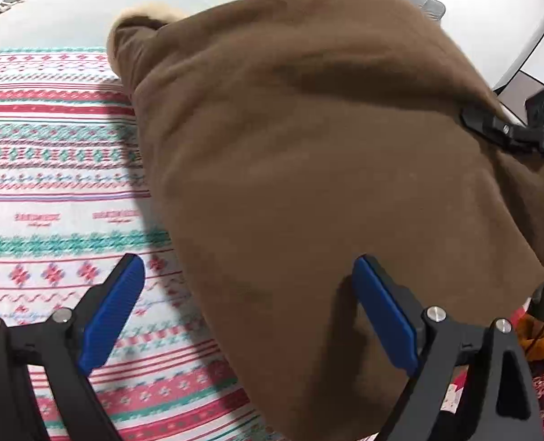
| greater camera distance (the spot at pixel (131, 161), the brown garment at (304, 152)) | The spot at pixel (131, 161) |
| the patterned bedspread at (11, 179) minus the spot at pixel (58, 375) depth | 0.092 m |
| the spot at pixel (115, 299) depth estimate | 0.083 m |
